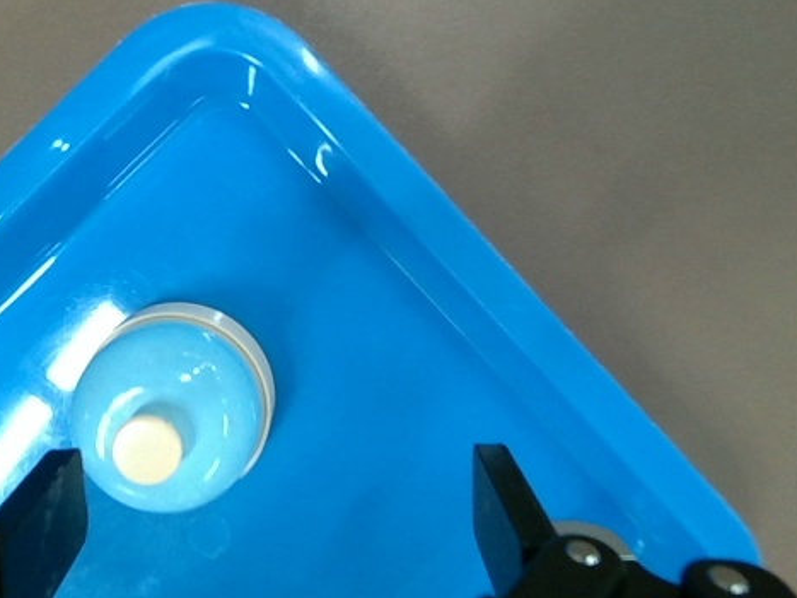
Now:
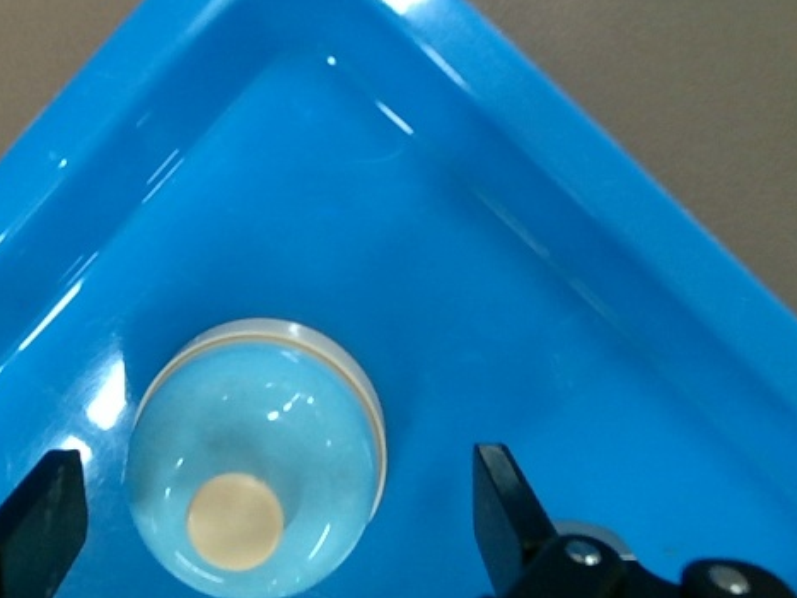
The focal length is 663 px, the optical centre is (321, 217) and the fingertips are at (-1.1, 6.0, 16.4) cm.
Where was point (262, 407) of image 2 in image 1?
[177, 370]
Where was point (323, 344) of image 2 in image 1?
[232, 327]
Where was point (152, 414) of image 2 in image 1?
[95, 369]
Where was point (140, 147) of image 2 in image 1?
[101, 164]
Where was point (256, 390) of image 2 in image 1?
[175, 357]
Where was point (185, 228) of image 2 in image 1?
[131, 228]
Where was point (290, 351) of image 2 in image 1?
[205, 330]
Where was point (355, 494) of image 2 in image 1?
[241, 438]
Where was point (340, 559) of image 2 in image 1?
[227, 484]
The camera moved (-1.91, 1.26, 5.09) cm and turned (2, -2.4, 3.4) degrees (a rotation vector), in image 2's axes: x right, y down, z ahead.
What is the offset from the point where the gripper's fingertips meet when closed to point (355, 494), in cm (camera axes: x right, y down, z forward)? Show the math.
In image 1: (241, 438)
Lens distortion: small
Corrected for the turn = (241, 438) rotated by (-2, 2.4, -3.4) degrees = (282, 467)
Shift in x = 282 - 355 = -73 px
Pixels from centre = 282 - 321 = -39 px
Depth = (focal length * move right - pixels from centre * move ahead) / shift = (663 * (-1.91) - (-39) * 5.09) / (-73) = (-1266.33 - (-198.51)) / (-73) = -1067.82 / (-73) = 14.6 cm
Right of the camera = (x - centre x) * depth / focal length = (355 - 321) * 14.6 / 663 = 0.7 cm
Down from the camera = (y - centre y) * depth / focal length = (494 - 217) * 14.6 / 663 = 6.1 cm
From the fingertips = (right, down, depth) - fingertips = (0.7, 6.1, 14.6) - (-1.1, 6.0, 16.4) = (1.8, 0.1, -1.8) cm
Between the fingers? yes
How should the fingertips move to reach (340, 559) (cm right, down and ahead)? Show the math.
In image 1: (227, 484)
Lens distortion: small
Corrected for the turn = (227, 484) rotated by (-2, 2.4, -3.4) degrees = (271, 514)
Shift in x = 271 - 340 = -69 px
Pixels from centre = 271 - 321 = -50 px
Depth = (focal length * move right - pixels from centre * move ahead) / shift = (663 * (-1.91) - (-50) * 5.09) / (-69) = (-1266.33 - (-254.5)) / (-69) = -1011.83 / (-69) = 14.7 cm
Right of the camera = (x - centre x) * depth / focal length = (340 - 321) * 14.7 / 663 = 0.4 cm
Down from the camera = (y - centre y) * depth / focal length = (559 - 217) * 14.7 / 663 = 7.6 cm
From the fingertips = (right, down, depth) - fingertips = (0.4, 7.6, 14.7) - (-1.1, 6.0, 16.4) = (1.5, 1.6, -1.7) cm
Between the fingers? maybe
